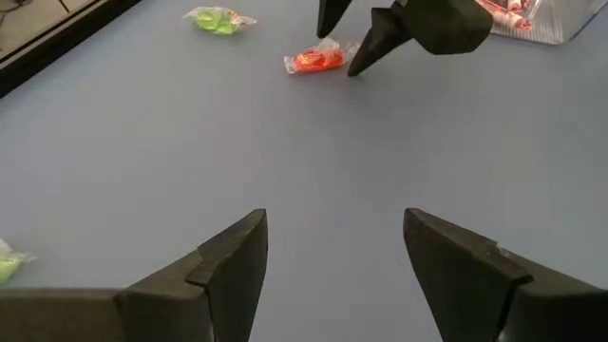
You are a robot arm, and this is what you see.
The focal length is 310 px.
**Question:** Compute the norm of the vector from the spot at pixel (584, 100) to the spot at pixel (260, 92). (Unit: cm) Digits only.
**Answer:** 28.9

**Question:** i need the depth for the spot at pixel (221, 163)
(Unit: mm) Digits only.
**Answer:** 231

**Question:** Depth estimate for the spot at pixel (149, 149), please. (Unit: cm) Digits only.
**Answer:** 23.9

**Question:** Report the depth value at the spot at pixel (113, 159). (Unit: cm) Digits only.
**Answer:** 23.3

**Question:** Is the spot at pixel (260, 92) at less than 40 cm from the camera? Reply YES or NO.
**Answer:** YES.

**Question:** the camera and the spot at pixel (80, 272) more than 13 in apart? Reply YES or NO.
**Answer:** NO.

